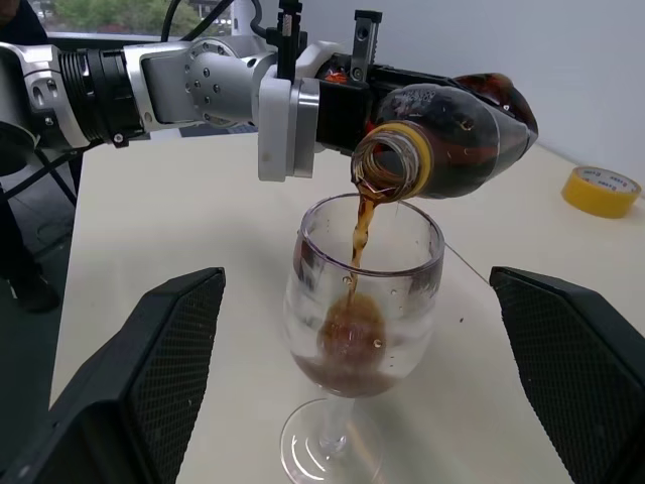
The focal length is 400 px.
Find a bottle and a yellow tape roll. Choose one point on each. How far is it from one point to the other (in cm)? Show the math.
Bottle: pixel (415, 153), depth ≈ 16.0 cm
Yellow tape roll: pixel (601, 192), depth ≈ 52.8 cm
Offset across the image ≈ 34.1 cm
Depth offset = 52.8 − 16.0 = 36.8 cm
Straight-line distance = √(offset across the image² + depth offset²) = √(34.1² + 36.8²) = 50.2 cm
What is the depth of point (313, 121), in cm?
18.7
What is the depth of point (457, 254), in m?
0.442
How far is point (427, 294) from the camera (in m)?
0.159
